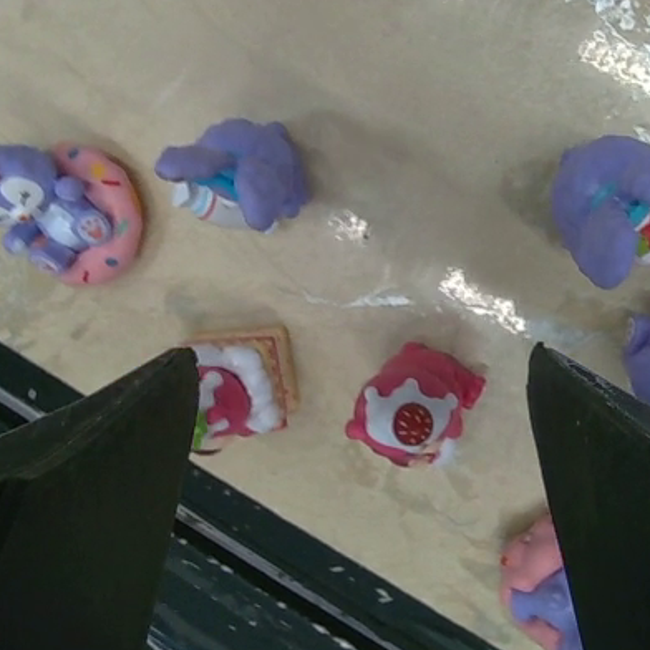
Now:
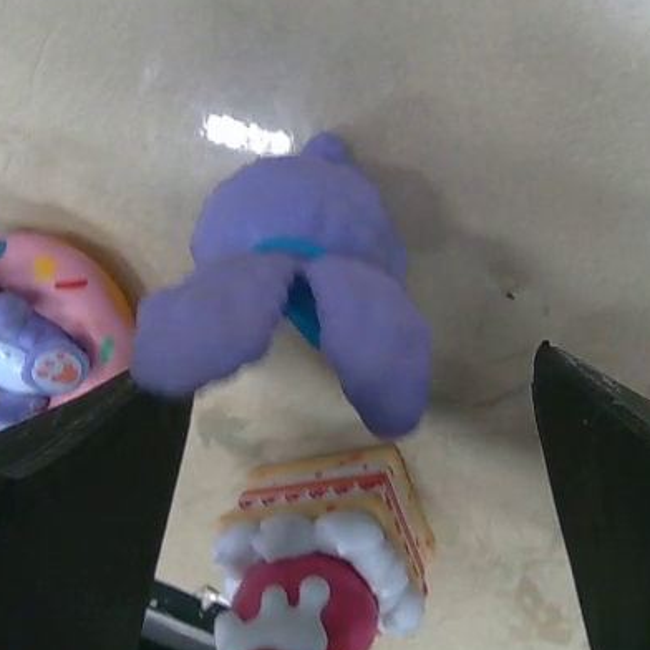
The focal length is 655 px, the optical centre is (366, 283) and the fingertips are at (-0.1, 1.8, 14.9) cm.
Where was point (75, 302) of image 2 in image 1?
[110, 194]
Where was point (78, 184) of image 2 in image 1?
[127, 128]
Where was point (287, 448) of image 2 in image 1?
[218, 321]
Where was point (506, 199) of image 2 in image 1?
[371, 179]
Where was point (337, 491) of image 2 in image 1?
[241, 341]
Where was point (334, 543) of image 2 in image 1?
[231, 361]
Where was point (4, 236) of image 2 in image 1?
[77, 148]
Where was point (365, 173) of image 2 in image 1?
[294, 146]
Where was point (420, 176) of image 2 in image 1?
[326, 156]
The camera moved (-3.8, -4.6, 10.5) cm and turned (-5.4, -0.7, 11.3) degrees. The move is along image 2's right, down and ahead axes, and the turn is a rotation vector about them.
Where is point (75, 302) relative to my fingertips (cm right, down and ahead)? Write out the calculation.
In image 1: (110, 194)
Lens distortion: small
Without the rotation = (110, 194) rotated by (5.4, 0.7, -11.3) degrees = (97, 183)
Disparity in y = 183 − 302 = -119 px
Pixels from centre = 183 − 283 = -100 px
Depth = (focal length × move down − pixels from centre × move ahead) / disparity = (655 × (-4.6) − (-100) × 10.5) / (-119) = (-3013 − (-1050)) / (-119) = -1963 / (-119) = 16.5 cm
Right of the camera = (x − centre x) × depth / focal length = (75 − 366) × 16.5 / 655 = -7.3 cm
Down from the camera = (y − centre y) × depth / focal length = (302 − 283) × 16.5 / 655 = 0.5 cm
Offset = (right, down, depth) − fingertips = (-7.3, 0.5, 16.5) − (-0.1, 1.8, 14.9) = (-7.2, -1.3, 1.6) cm
Between the fingers? no
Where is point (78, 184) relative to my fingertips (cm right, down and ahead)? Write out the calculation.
In image 1: (127, 128)
Lens distortion: small
Without the rotation = (127, 128) rotated by (5.4, 0.7, -11.3) degrees = (98, 113)
Disparity in y = 113 − 184 = -71 px
Pixels from centre = 113 − 283 = -170 px
Depth = (focal length × move down − pixels from centre × move ahead) / disparity = (655 × (-4.6) − (-170) × 10.5) / (-71) = (-3013 − (-1785)) / (-71) = -1228 / (-71) = 17.3 cm
Right of the camera = (x − centre x) × depth / focal length = (78 − 366) × 17.3 / 655 = -7.6 cm
Down from the camera = (y − centre y) × depth / focal length = (184 − 283) × 17.3 / 655 = -2.6 cm
Offset = (right, down, depth) − fingertips = (-7.6, -2.6, 17.3) − (-0.1, 1.8, 14.9) = (-7.5, -4.4, 2.4) cm
Between the fingers? no
